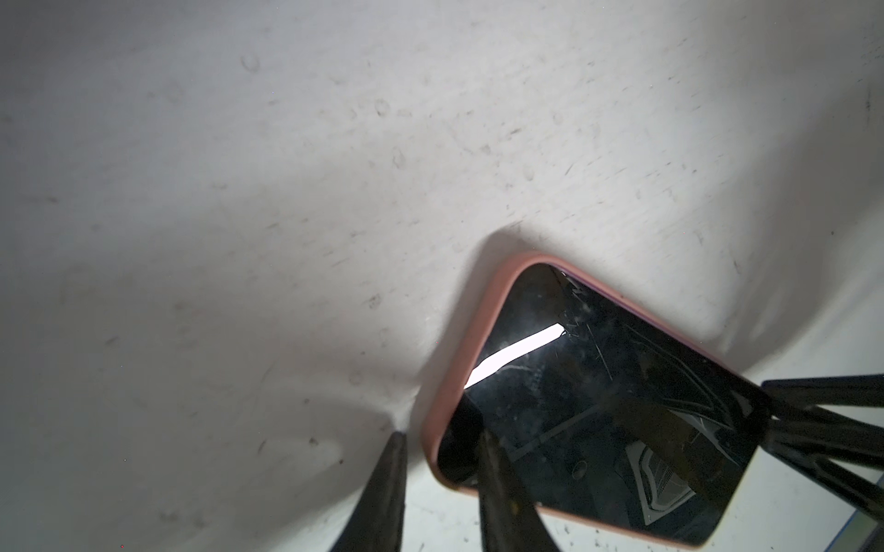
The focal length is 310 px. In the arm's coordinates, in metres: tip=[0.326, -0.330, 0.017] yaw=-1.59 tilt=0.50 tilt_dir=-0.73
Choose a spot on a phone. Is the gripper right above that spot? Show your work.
Phone: pixel (627, 426)
Where the gripper would land: (437, 448)
Error right in the image: about 0.071 m
Error up in the image: about -0.004 m
Image right, in the arm's axes = (cos(yaw), sin(yaw)) = (cos(-1.59), sin(-1.59)) = (-0.019, -1.000)
Image up, in the arm's axes = (-sin(yaw), cos(yaw)) = (1.000, -0.019)
Move = error right * image right + error up * image up = 0.071 * (-0.019, -1.000) + (-0.004) * (1.000, -0.019) = (-0.005, -0.071) m
Goal = tip + move = (0.326, -0.330) + (-0.005, -0.071) = (0.321, -0.401) m
Distance to move = sqrt((-0.005)^2 + (-0.071)^2) = 0.071 m
Lined up (within 0.02 m)? 0.071 >= 0.02, so no
